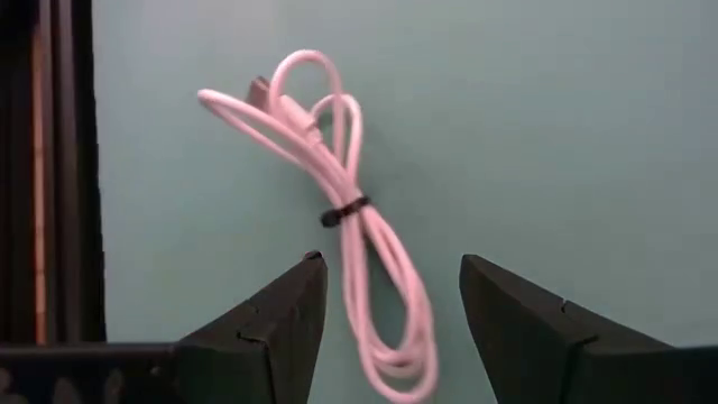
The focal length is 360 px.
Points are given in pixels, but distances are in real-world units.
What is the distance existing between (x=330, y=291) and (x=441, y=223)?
0.054 m

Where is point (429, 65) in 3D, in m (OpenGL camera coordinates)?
(0.029, 0.060, -0.157)

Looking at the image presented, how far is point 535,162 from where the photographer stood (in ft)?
0.468

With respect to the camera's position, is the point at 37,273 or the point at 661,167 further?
the point at 37,273

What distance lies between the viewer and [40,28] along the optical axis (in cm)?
20.1

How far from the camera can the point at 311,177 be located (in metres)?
0.161

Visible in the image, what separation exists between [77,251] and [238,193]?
89 mm

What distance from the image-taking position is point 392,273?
0.455ft

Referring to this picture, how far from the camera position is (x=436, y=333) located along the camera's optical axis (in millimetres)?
142

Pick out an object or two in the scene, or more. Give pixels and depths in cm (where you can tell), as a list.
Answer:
- white USB-C cable [341, 202]
- dark frame rail [46, 168]: 18.7 cm

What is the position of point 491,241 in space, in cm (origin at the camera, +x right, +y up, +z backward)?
(5.1, -1.4, -14.2)

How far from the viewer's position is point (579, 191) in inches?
5.43

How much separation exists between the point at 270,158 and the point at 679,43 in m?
0.170

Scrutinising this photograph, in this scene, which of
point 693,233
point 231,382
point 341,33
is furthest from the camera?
point 341,33

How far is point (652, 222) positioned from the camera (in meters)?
0.131

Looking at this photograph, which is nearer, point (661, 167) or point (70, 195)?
point (661, 167)

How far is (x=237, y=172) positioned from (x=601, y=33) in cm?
16.5

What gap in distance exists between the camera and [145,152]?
0.597ft
